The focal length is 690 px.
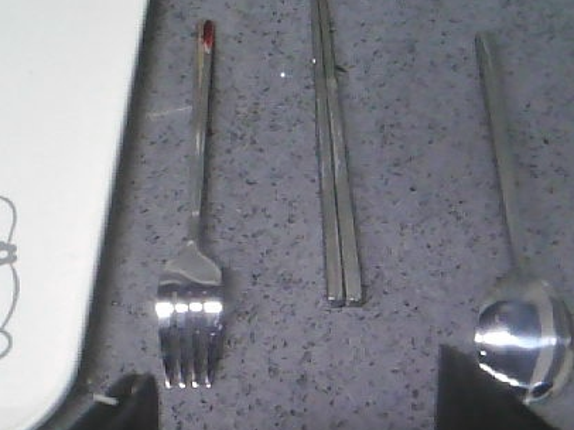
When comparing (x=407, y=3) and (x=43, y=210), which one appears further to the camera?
(x=407, y=3)

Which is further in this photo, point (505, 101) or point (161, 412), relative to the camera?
point (505, 101)

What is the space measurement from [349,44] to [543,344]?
169mm

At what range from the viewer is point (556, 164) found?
1.011ft

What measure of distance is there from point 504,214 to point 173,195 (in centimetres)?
14.0

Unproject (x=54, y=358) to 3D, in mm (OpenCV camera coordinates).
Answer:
(-86, 53, 257)

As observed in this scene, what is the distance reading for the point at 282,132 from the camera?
31.6cm

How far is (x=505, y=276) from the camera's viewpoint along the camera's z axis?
27.9 cm

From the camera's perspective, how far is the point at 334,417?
24.9cm

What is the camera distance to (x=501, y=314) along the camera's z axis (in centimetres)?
27.0

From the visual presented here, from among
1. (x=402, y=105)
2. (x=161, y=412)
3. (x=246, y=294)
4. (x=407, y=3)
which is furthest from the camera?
(x=407, y=3)

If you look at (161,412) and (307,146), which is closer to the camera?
(161,412)

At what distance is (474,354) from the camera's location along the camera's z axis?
26.2cm

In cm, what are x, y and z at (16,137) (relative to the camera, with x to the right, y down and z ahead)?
(-12.0, -3.4, 31.1)

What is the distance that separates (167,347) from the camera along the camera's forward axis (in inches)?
10.22

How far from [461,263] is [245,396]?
102 mm

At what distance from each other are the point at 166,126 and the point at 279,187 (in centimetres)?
6.1

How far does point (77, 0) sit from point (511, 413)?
32.4cm

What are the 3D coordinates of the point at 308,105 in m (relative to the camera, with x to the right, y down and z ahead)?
(0.010, -0.051, 0.325)

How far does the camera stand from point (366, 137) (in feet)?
1.03

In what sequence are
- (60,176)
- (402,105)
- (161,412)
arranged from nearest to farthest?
(161,412) → (60,176) → (402,105)

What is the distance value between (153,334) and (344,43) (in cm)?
17.2

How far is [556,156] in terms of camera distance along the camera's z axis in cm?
31.0
